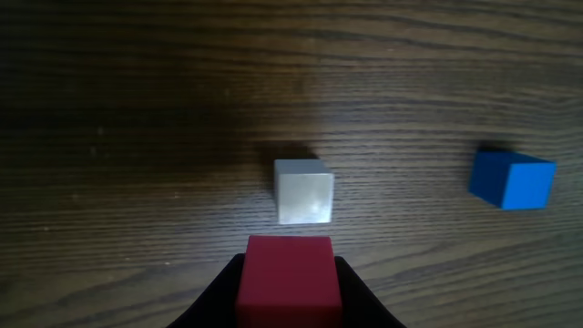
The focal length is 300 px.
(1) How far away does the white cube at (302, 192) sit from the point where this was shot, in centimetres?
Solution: 14.1 cm.
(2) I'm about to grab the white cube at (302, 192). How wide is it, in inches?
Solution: 1.1 in.
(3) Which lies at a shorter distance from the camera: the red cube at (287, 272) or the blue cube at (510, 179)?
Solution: The red cube.
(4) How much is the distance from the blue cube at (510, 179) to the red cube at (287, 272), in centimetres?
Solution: 13.9 cm.
